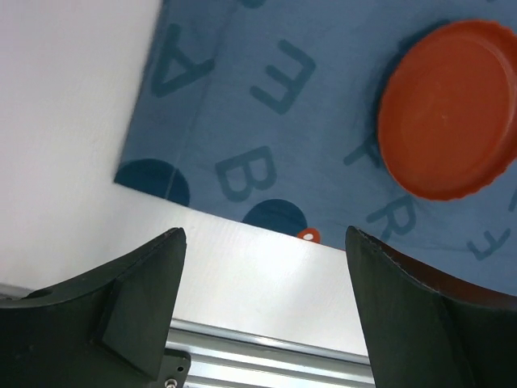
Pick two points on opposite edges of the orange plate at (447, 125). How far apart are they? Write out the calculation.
Real size ≈ 17.3 cm
Edge pixels: (447, 25), (447, 199)
Apparent size = 199 − 25 = 174 px
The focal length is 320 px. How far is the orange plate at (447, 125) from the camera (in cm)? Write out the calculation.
Distance from the camera = focal length × real size ÷ apparent size = 320 × 17.3 ÷ 174 = 31.8 cm
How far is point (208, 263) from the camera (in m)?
0.33
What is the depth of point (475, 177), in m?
0.35
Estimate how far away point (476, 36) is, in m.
0.30
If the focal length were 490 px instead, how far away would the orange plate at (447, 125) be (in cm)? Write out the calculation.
Distance from the camera = focal length × real size ÷ apparent size = 490 × 17.3 ÷ 174 = 48.7 cm
